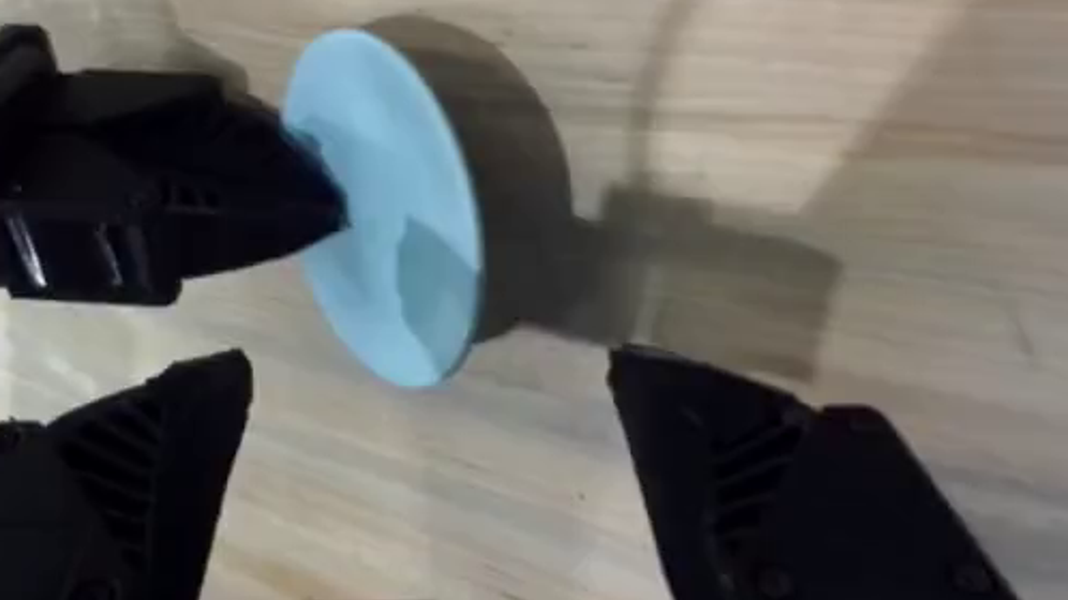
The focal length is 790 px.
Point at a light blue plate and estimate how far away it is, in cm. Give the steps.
Position in the image: (395, 271)
Opposite edges: (362, 32), (411, 384)
Span in the image = √((411 - 362)² + (384 - 32)²) = 355 px
Real span ≈ 11.0 cm
Distance = focal length × real span / span in the image = 790 × 11.0 / 355 = 24.5 cm
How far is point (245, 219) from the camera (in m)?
0.247
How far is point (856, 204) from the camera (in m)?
0.199
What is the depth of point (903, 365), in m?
0.208
